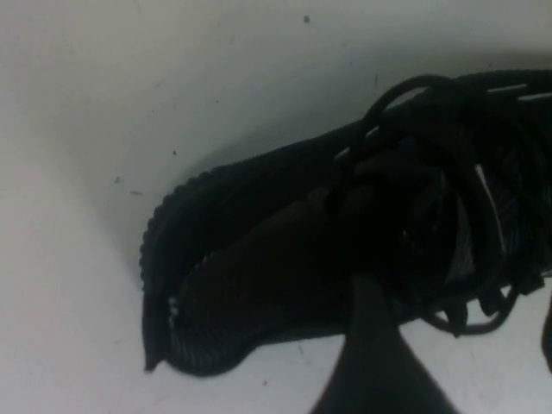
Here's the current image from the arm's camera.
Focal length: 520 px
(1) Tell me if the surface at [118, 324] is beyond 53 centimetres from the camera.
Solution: no
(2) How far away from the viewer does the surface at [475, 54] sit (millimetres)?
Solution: about 274 millimetres
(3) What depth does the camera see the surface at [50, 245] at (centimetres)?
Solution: about 25.9 centimetres
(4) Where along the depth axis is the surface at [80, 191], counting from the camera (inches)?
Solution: about 10.2 inches
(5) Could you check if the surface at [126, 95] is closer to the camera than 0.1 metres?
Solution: no
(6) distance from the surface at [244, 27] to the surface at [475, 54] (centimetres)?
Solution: about 12.1 centimetres
